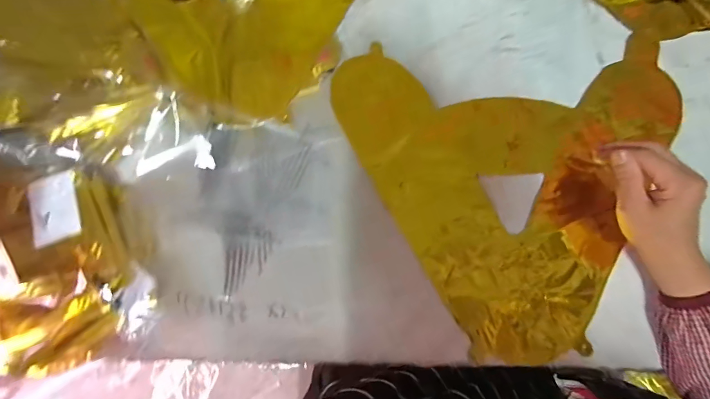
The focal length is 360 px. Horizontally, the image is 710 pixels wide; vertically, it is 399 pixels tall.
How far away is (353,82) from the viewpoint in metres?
0.414

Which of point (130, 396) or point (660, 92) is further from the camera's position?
point (130, 396)

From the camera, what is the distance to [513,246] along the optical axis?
1.263ft

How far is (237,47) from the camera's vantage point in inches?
16.27

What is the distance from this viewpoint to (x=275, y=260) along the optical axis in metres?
0.381

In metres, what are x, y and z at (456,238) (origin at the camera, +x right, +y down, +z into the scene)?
(0.109, 0.042, 0.390)

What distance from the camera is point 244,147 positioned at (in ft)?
1.321

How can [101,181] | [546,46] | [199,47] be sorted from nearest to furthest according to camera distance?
[101,181] < [199,47] < [546,46]

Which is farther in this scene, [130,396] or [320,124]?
[130,396]

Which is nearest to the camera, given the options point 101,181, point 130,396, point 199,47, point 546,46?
point 101,181

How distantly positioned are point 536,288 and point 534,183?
0.375 feet

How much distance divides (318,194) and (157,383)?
0.967 meters

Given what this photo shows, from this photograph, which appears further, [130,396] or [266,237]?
[130,396]

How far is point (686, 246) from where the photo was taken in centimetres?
32.4

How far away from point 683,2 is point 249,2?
20.54 inches

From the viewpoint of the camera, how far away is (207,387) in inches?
40.94

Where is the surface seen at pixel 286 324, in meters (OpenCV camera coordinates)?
(-0.069, 0.124, 0.364)

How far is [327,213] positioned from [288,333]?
0.129m

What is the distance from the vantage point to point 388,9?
0.446m

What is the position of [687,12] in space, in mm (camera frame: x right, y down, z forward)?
(407, -229, 443)

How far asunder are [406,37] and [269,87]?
0.177m

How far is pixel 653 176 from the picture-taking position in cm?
32.0

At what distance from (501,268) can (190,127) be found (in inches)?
14.15
